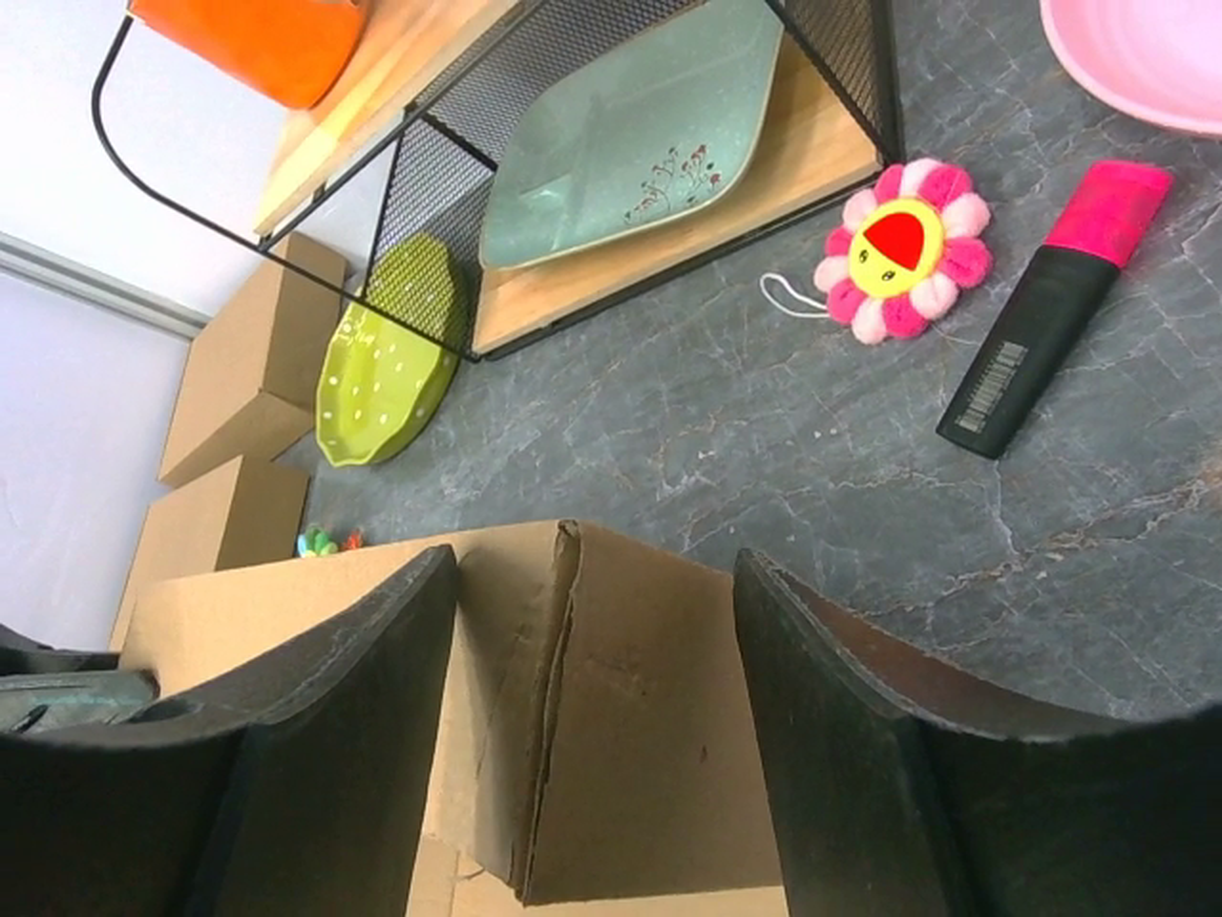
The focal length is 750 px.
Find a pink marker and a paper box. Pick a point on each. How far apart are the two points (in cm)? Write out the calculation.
Pink marker: at (1062, 287), depth ≈ 24.3 cm
Paper box: at (235, 516), depth ≈ 60.6 cm
Offset in the image plane ≈ 46.5 cm
Depth offset = 60.6 − 24.3 = 36.3 cm
Total distance = √(offset in the image plane² + depth offset²) = √(46.5² + 36.3²) = 59.0 cm
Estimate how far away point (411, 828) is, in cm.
11.0
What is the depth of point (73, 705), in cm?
26.4
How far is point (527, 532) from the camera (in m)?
0.14
